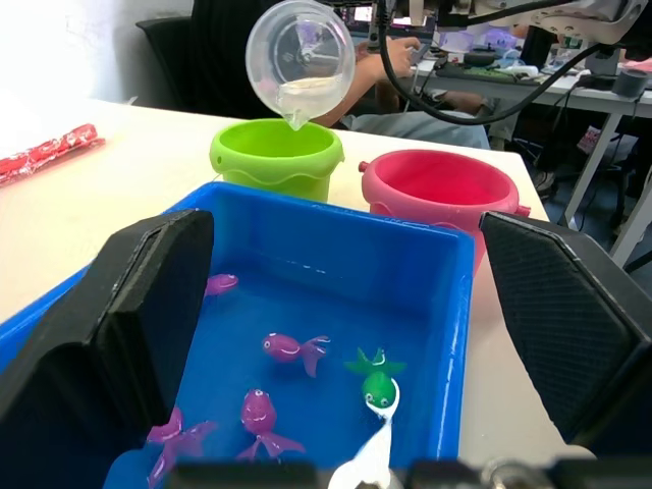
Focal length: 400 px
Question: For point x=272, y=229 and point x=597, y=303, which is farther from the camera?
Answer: Point x=272, y=229 is further.

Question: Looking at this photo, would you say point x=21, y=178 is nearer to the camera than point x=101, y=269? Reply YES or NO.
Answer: NO

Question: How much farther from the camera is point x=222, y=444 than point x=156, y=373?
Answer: I'd say 0.126 metres.

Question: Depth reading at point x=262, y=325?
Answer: Estimated at 0.264 metres.

